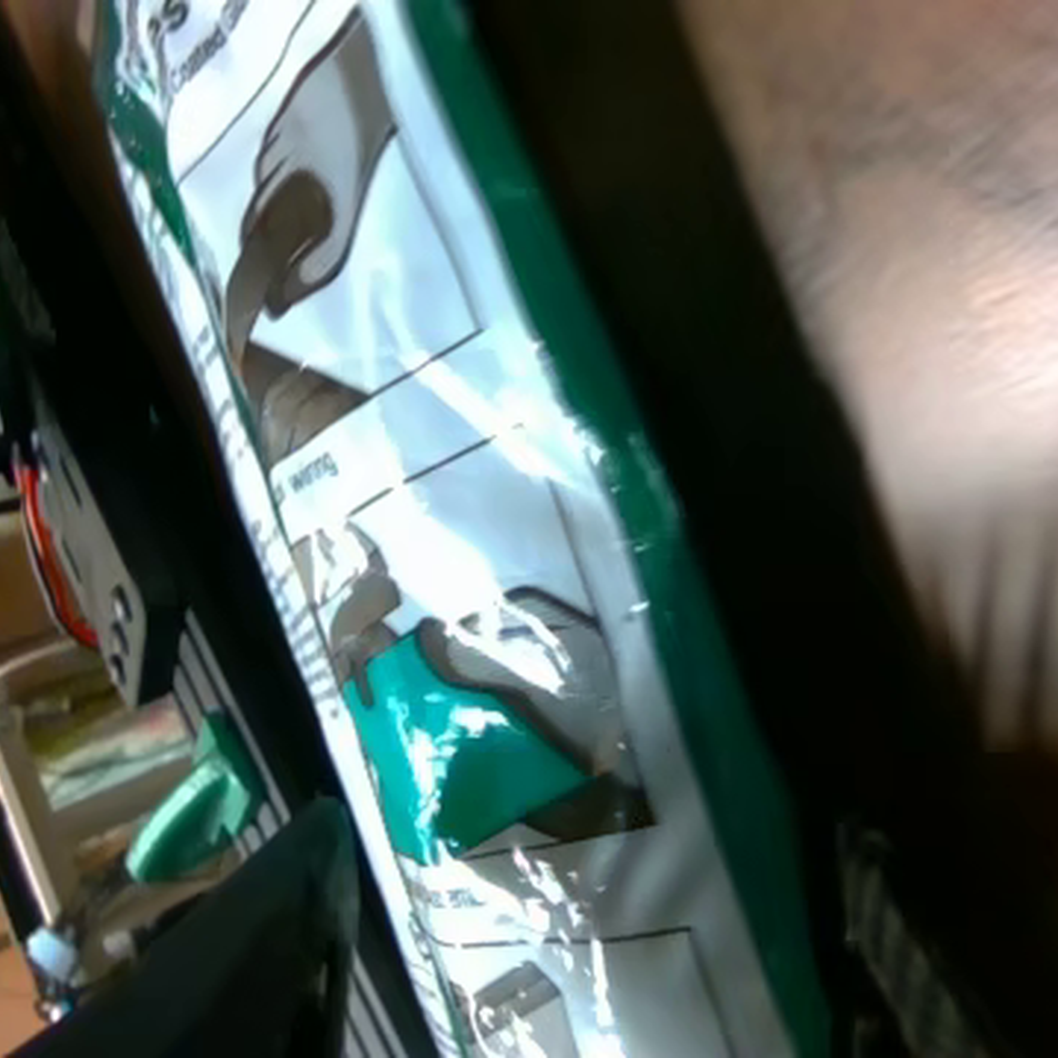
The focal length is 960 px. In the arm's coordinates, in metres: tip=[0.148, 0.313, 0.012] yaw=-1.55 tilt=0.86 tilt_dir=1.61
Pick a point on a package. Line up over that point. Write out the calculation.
Package: pixel (568, 806)
Where the gripper would land: (562, 874)
Gap right in the picture ≈ 0.000 m
Gap up in the picture ≈ 0.009 m
Picture right, in the arm's axes = (cos(yaw), sin(yaw)) = (cos(-1.55), sin(-1.55)) = (0.021, -1.000)
Picture up, in the arm's axes = (-sin(yaw), cos(yaw)) = (1.000, 0.021)
Move = gap right × picture right + gap up × picture up = 0.000 × (0.021, -1.000) + 0.009 × (1.000, 0.021) = (0.009, 0.000) m
New position = tip + move = (0.148, 0.313) + (0.009, 0.000) = (0.157, 0.313) m
Distance to move = √(0.009² + 0.000²) = 0.009 m
Lined up to begin with (within 0.02 m)? 0.009 < 0.02, so yes
